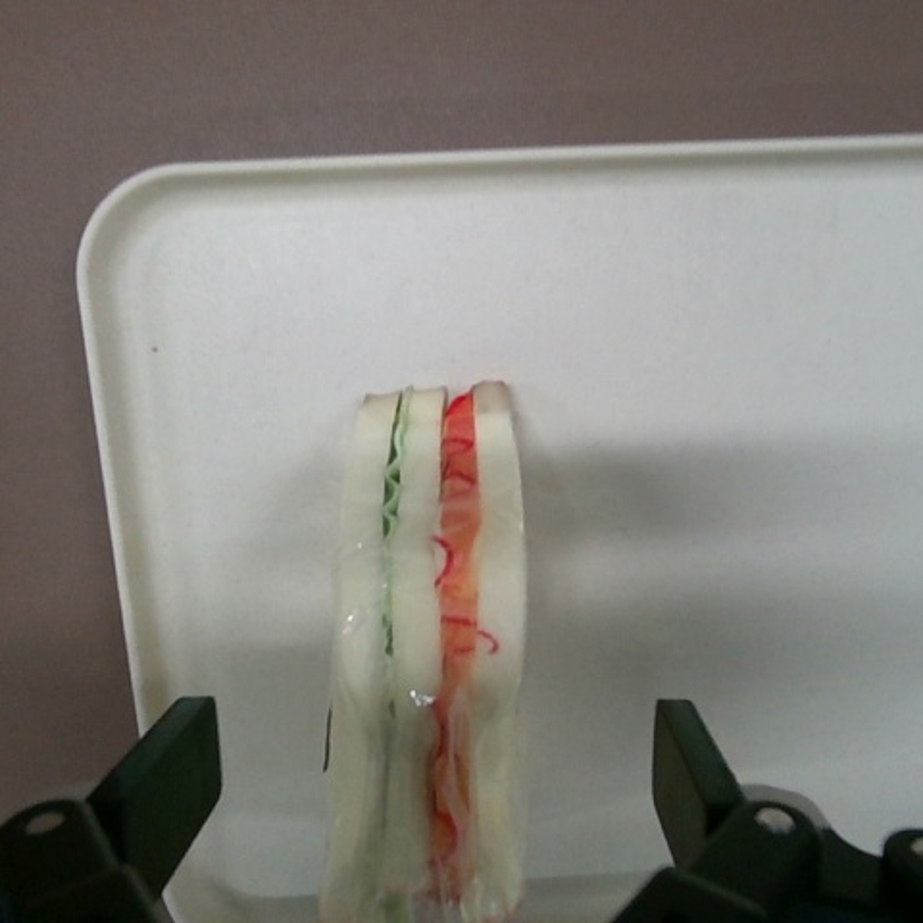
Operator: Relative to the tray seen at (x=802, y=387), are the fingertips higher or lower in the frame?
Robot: lower
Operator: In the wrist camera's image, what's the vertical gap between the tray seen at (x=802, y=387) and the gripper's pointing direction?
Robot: up 6.6 cm
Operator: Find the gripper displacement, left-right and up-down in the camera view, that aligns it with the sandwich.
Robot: left 0.2 cm, then up 1.0 cm
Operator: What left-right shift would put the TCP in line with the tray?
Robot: right 11.2 cm
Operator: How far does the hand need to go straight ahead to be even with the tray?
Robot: around 9.0 cm
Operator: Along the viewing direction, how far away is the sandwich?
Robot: around 17.0 cm
